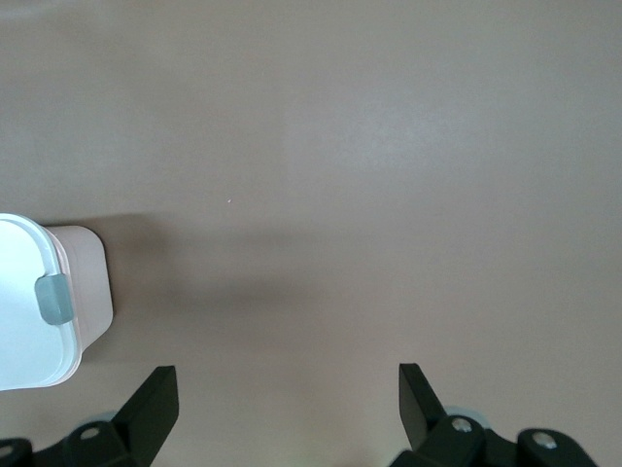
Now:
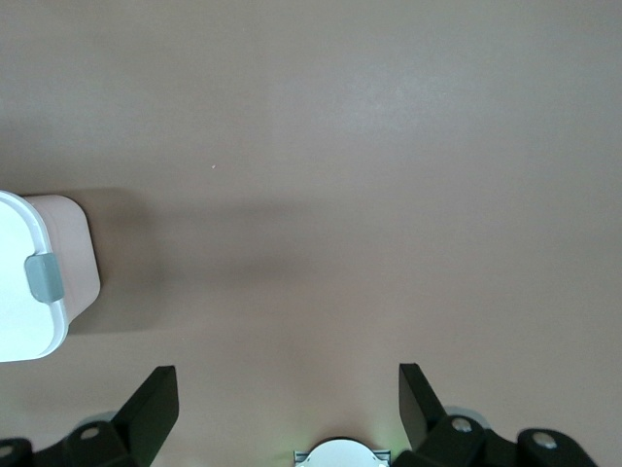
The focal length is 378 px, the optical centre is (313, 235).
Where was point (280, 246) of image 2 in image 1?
[291, 279]
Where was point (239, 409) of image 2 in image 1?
[245, 443]
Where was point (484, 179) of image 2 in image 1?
[492, 217]
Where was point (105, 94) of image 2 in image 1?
[129, 130]
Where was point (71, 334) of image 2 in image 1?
[85, 362]
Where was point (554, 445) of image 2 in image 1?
on the gripper
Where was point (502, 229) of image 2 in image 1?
[511, 266]
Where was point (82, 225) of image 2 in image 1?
[98, 253]
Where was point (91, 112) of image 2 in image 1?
[115, 146]
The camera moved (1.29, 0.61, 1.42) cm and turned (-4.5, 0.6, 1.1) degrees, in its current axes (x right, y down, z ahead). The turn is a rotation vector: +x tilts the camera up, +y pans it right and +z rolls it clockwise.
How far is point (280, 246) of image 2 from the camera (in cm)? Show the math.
Match in image 1: (291, 279)
Lens distortion: small
With the camera's turn undone = (291, 279) rotated by (4.5, -0.6, -1.1) degrees = (288, 250)
Parallax in x = 288 - 280 = 8 px, too small to triangulate
Estimated depth ≈ 62.7 cm
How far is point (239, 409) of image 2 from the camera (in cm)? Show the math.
Match in image 1: (245, 443)
Lens distortion: small
With the camera's turn undone = (245, 443) rotated by (4.5, -0.6, -1.1) degrees = (247, 407)
Parallax in x = 247 - 239 = 8 px, too small to triangulate
Estimated depth ≈ 70.4 cm
